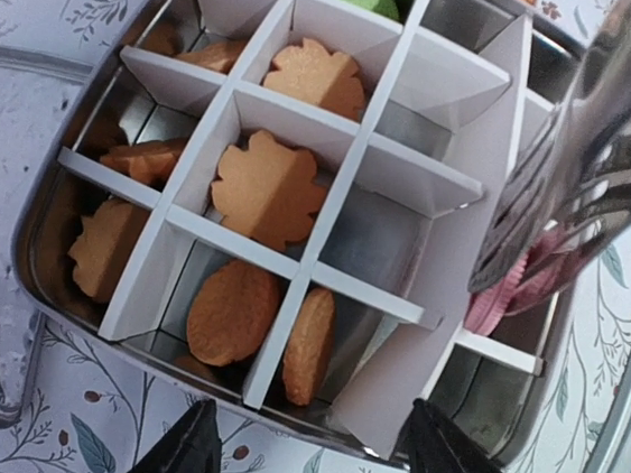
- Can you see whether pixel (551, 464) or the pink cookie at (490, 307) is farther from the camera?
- pixel (551, 464)
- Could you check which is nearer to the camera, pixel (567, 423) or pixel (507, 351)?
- pixel (507, 351)
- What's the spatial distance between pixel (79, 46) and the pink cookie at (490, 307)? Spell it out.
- twenty-two centimetres
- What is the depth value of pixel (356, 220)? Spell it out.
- sixteen centimetres
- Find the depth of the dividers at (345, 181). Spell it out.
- eleven centimetres
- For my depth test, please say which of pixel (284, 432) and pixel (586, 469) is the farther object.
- pixel (586, 469)
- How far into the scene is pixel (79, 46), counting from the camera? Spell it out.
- sixteen centimetres
